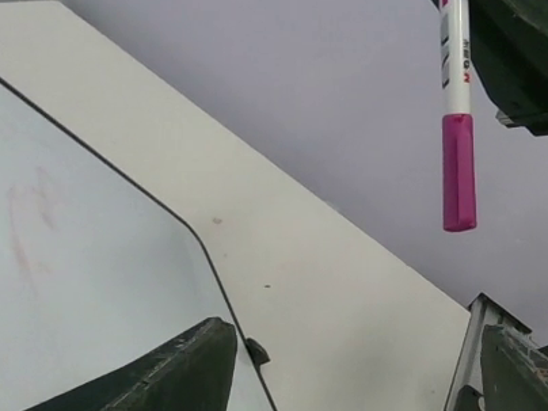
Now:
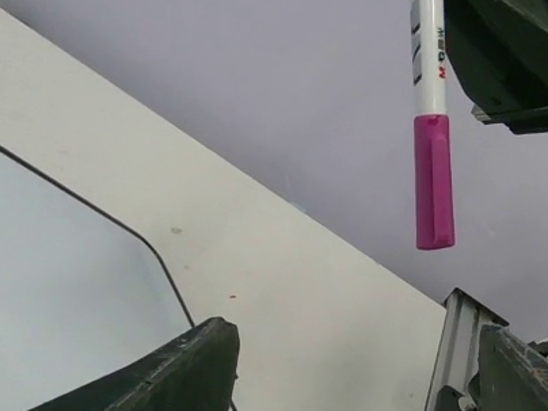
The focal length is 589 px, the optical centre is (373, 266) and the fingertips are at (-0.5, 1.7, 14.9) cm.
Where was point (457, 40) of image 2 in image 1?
[482, 51]
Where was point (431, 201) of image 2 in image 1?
[457, 187]
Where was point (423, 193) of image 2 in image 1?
[450, 180]
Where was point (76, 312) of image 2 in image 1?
[131, 285]
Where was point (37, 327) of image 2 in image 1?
[99, 294]
